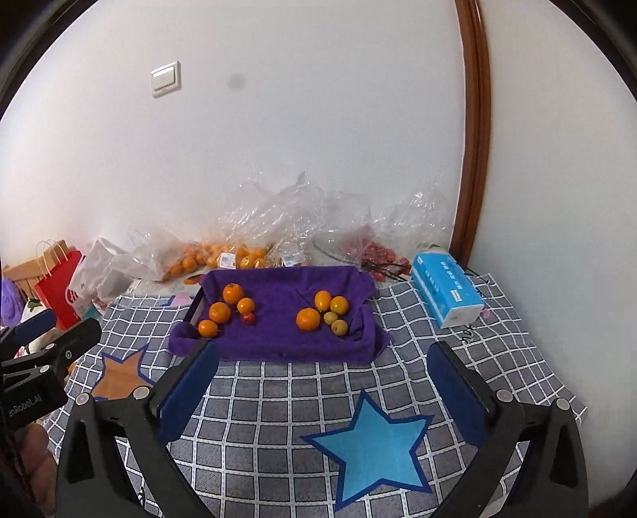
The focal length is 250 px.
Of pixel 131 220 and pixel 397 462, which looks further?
pixel 131 220

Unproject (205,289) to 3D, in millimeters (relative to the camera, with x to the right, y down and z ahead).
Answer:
(-241, 37, 459)

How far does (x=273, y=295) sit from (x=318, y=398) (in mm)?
240

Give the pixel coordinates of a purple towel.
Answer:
(279, 343)

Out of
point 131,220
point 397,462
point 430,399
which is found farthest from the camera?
point 131,220

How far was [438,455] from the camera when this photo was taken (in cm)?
21.3

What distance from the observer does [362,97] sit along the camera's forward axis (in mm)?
464

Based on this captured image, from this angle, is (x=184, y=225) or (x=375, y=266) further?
(x=184, y=225)

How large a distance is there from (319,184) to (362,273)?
0.824 feet

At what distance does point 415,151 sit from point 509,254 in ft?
1.142

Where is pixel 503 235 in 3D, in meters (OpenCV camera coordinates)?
(0.446, -0.089, 0.485)

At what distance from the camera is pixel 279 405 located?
29.8 cm

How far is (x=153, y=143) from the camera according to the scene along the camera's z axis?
0.465 meters

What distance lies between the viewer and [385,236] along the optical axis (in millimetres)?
583

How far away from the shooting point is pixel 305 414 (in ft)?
0.938

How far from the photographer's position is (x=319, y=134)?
51.3 centimetres

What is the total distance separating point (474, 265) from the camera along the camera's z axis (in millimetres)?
628

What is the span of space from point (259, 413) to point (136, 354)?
27.4 centimetres

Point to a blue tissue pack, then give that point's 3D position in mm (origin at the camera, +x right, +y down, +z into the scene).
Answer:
(446, 293), at (209, 38, 382)
